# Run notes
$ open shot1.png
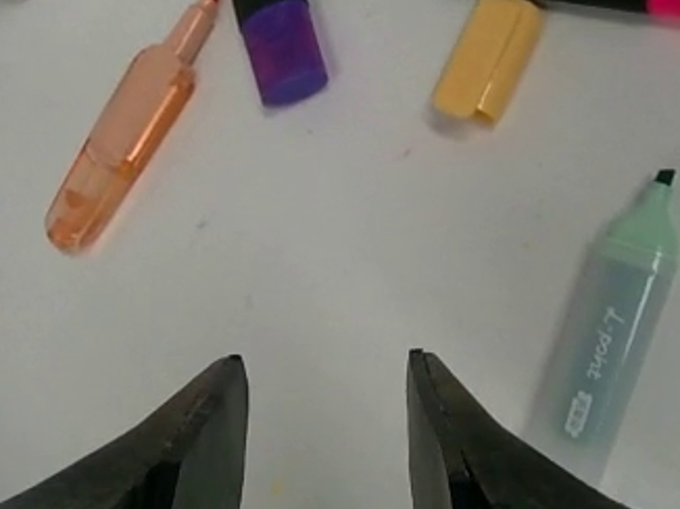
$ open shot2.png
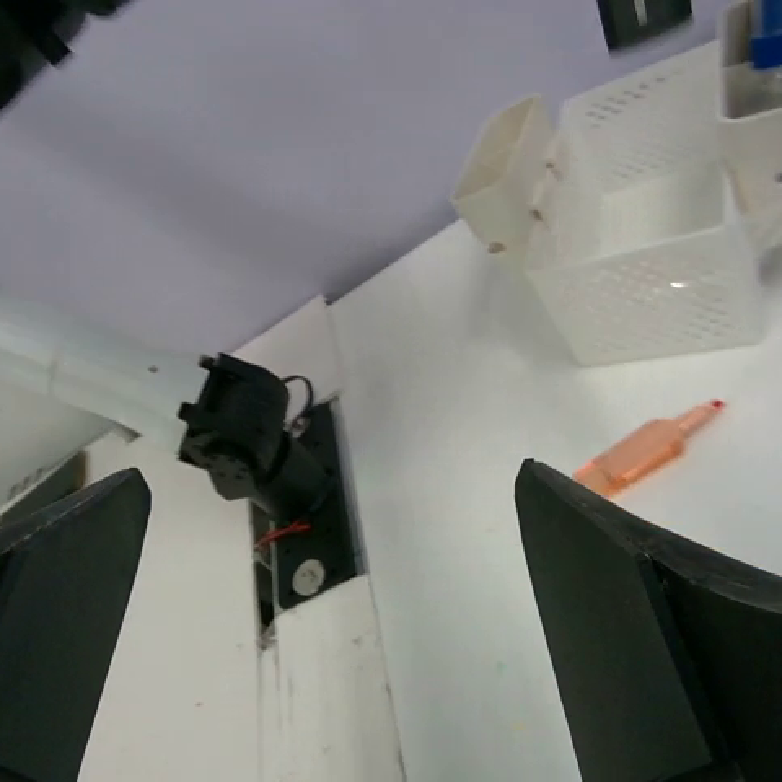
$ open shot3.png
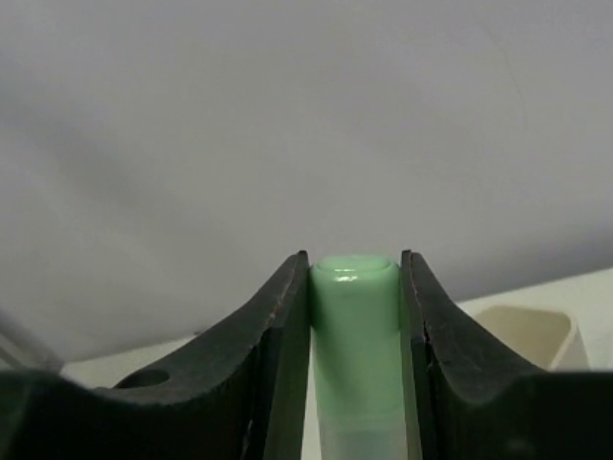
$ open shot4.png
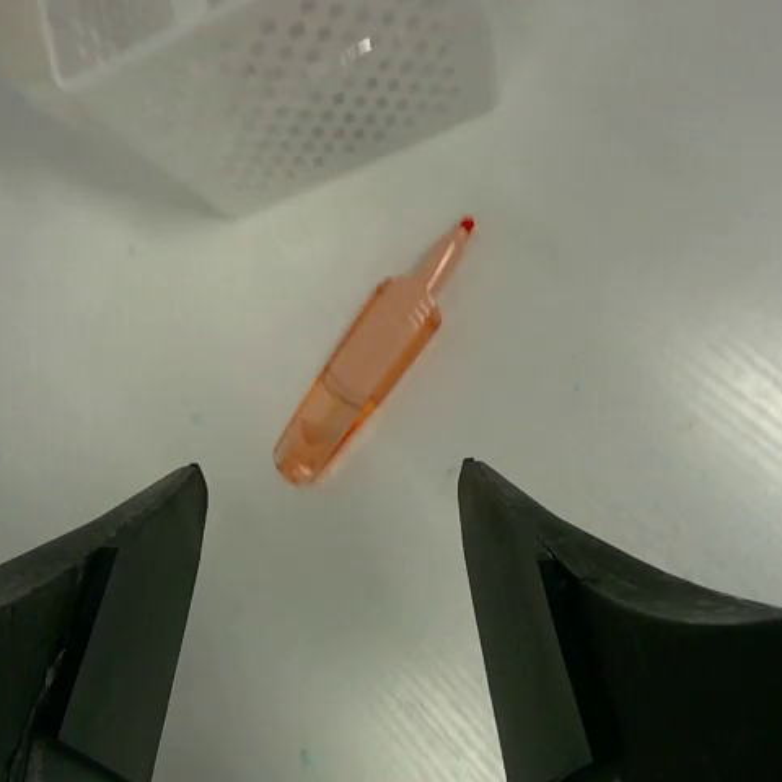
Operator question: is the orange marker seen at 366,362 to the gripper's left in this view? nope
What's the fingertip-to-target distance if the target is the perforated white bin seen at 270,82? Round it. about 12 centimeters
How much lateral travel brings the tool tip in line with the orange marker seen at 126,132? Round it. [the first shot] 8 centimeters left
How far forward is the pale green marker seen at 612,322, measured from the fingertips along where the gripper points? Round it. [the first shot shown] about 6 centimeters
